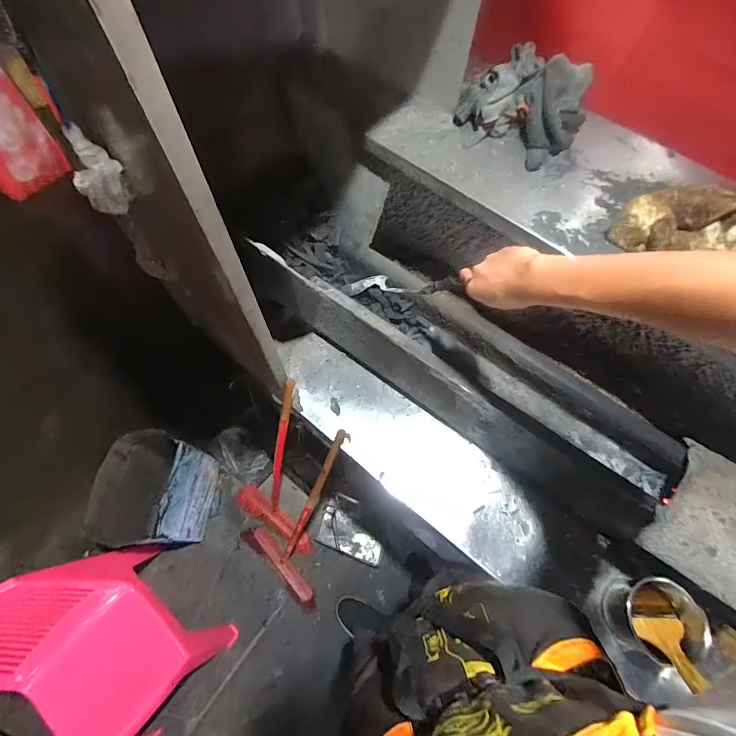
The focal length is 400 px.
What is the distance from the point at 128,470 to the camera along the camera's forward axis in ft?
4.375

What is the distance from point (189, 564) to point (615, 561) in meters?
1.327

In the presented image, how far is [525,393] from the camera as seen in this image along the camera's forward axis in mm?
817

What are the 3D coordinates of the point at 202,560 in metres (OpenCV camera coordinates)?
(-0.591, 0.685, 1.424)

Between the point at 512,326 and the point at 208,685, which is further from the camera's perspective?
the point at 208,685

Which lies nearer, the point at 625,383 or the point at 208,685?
the point at 625,383

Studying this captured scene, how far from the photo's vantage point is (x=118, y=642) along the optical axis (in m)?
1.062

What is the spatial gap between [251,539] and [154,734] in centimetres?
61.6

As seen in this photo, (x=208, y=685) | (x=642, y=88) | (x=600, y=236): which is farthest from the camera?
(x=208, y=685)

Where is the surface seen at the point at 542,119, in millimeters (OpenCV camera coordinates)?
(293, -417, 672)

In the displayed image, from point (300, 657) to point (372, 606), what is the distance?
280 mm

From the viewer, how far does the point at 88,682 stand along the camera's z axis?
3.375 feet

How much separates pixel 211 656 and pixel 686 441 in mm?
1481

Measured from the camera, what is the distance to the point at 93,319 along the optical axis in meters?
1.834

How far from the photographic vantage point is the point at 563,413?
79.0 centimetres

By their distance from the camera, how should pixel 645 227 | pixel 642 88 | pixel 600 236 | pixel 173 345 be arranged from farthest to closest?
1. pixel 173 345
2. pixel 642 88
3. pixel 600 236
4. pixel 645 227

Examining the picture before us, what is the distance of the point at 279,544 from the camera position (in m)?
1.421

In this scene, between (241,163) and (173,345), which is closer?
(241,163)

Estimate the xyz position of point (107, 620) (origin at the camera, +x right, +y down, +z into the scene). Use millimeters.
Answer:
(-695, 675, 1068)

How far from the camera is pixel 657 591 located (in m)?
0.731

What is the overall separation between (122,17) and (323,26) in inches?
24.62

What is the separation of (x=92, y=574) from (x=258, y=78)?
131.0cm

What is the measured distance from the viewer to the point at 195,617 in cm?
137.9
